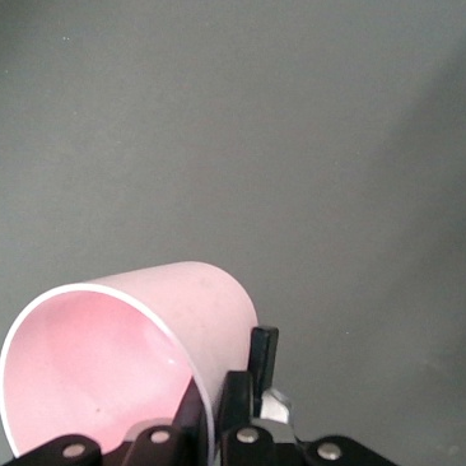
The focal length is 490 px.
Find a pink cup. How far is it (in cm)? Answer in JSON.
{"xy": [101, 358], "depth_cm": 21.2}
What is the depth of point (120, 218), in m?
0.610
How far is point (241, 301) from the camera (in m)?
0.203
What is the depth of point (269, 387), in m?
0.190
